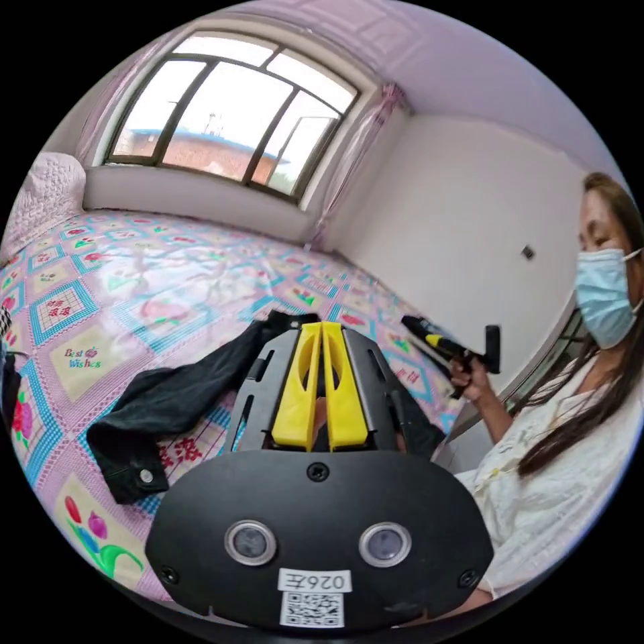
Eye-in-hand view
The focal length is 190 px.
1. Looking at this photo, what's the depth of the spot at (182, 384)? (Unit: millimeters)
303 mm
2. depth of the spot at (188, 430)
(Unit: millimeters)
269 mm
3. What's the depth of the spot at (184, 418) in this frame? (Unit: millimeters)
265 mm
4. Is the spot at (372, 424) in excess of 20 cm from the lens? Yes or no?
no
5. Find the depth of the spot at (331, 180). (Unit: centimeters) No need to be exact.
167 cm
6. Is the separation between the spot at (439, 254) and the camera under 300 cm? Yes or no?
yes
